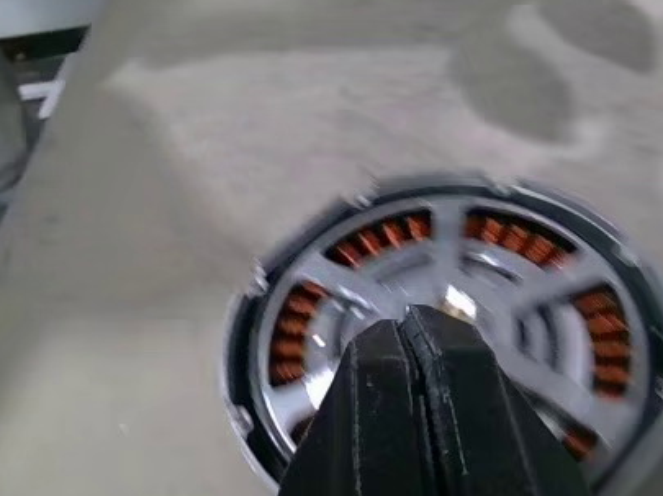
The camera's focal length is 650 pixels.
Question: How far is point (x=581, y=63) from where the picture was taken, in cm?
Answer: 21.2 cm.

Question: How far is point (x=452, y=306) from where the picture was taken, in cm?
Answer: 12.9 cm.

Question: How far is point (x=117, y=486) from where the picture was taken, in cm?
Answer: 14.1 cm.

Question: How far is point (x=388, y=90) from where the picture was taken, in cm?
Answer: 22.1 cm.

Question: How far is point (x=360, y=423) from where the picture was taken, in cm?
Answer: 6.6 cm.

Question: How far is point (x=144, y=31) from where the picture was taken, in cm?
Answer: 27.5 cm.

